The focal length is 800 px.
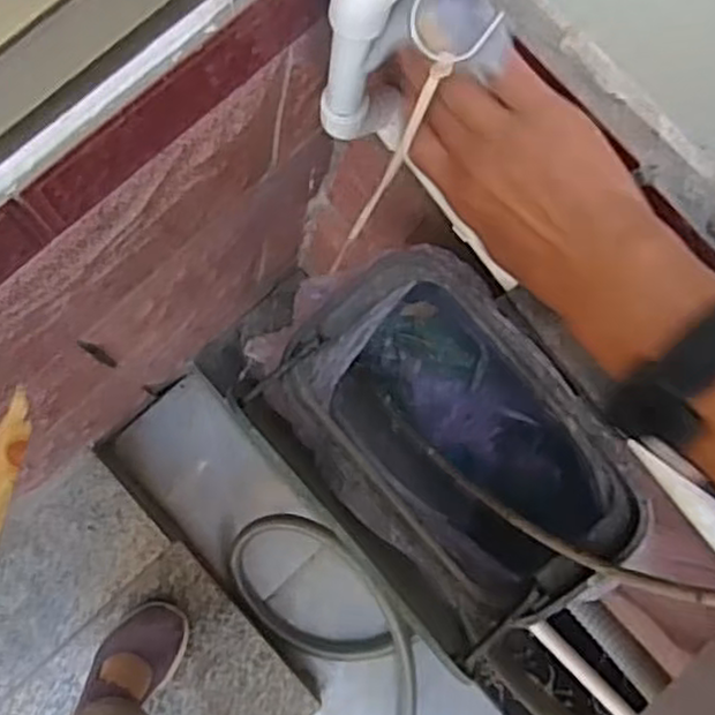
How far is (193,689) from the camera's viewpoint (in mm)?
1071

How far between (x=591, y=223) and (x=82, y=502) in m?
0.832

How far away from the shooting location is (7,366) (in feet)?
1.550

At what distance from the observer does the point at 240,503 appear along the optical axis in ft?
3.751

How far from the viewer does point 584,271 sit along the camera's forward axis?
13.73 inches

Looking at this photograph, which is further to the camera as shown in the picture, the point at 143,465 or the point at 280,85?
the point at 143,465

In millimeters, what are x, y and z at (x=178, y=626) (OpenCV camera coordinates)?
(-244, 361, 1056)

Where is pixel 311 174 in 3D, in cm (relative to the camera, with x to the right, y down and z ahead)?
(-4.3, -16.5, 71.3)

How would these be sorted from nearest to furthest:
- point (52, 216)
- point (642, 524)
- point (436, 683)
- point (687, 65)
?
point (687, 65)
point (52, 216)
point (642, 524)
point (436, 683)

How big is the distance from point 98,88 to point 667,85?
23.9 centimetres

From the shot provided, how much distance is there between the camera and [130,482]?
1.151 m

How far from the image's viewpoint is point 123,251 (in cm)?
46.8

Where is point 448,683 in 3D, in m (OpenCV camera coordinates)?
(0.123, 0.466, 1.175)

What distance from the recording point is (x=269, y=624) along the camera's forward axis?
114.7 centimetres

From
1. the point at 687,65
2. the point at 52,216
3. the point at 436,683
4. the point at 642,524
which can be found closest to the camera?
the point at 687,65

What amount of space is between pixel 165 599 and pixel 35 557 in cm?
18.9

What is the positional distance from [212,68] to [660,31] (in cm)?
19.3

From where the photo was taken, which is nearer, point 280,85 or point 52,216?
point 52,216

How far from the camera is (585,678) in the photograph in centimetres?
119.8

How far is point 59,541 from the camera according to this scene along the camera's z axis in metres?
0.990

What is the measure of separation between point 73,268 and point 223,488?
0.758 metres

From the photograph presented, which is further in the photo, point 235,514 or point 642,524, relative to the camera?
point 235,514

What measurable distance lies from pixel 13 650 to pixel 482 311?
2.542 feet
